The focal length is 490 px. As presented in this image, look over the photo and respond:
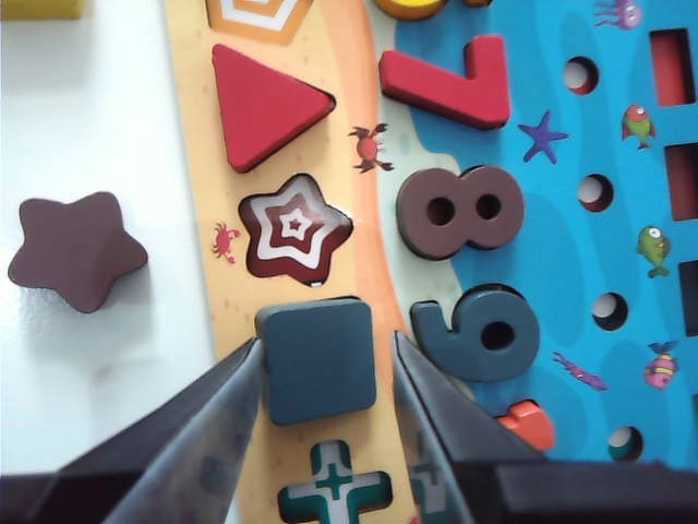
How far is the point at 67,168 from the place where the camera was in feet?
0.468

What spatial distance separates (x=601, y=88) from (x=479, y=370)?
3.87 inches

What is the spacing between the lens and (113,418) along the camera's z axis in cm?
14.7

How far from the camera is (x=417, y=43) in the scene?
15.3cm

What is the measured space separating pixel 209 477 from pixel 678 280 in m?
0.155

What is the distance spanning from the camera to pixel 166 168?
0.490 ft

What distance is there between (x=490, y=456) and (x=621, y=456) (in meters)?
0.124

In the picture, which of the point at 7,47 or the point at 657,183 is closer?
the point at 7,47

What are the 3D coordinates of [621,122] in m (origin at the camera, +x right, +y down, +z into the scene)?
(0.086, -0.044, 0.161)

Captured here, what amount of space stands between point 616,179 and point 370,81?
0.281ft

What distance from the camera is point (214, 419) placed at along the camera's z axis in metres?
0.104

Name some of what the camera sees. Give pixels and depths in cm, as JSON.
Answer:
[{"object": "empty star cut-out", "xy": [295, 233], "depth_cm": 15.6}, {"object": "cube", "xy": [317, 359], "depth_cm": 14.6}, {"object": "empty cross cut-out", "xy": [333, 493], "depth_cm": 16.1}]

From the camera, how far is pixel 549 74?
158 millimetres

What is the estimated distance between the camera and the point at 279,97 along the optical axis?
0.144 m

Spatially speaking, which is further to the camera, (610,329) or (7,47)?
(610,329)

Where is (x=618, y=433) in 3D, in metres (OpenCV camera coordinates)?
(0.088, 0.058, 0.167)

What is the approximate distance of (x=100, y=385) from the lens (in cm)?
14.6
